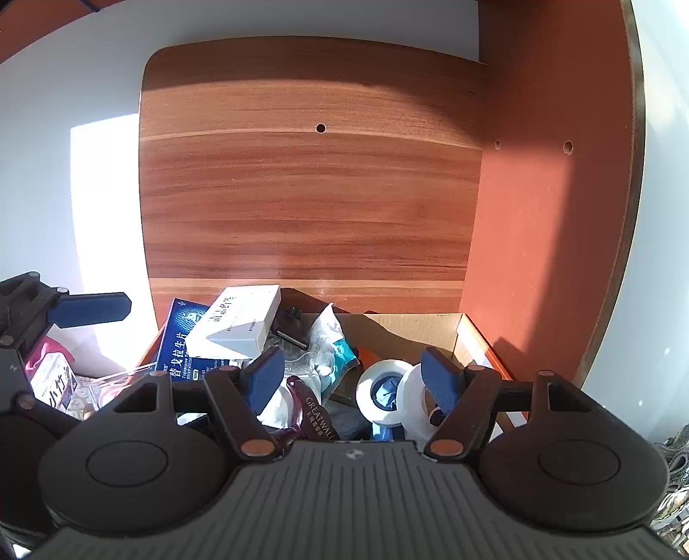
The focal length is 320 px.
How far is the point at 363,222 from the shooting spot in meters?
0.231

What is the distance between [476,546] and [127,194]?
0.934ft

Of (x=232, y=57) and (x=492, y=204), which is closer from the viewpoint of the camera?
(x=232, y=57)

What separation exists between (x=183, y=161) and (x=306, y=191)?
3.73 inches

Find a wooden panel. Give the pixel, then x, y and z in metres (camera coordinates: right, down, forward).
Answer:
(310, 194), at (-0.029, -0.063, 0.218)

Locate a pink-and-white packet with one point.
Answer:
(52, 379)

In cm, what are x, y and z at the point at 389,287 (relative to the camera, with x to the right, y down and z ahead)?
(3.0, 0.4, 25.5)

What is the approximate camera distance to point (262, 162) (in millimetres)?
204

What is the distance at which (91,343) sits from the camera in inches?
9.47

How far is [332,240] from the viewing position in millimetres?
233

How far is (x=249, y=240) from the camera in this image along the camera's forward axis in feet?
0.731

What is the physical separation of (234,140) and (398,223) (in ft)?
0.443

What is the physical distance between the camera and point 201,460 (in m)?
0.050

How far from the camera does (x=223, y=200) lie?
0.685 feet

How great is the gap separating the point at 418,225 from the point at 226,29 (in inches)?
8.79

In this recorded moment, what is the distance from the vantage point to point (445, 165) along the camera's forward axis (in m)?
0.225

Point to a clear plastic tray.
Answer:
(112, 384)

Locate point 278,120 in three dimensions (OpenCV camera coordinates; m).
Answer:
(-0.051, -0.112, 0.196)

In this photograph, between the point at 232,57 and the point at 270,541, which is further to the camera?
the point at 232,57

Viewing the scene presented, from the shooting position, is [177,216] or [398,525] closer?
[398,525]
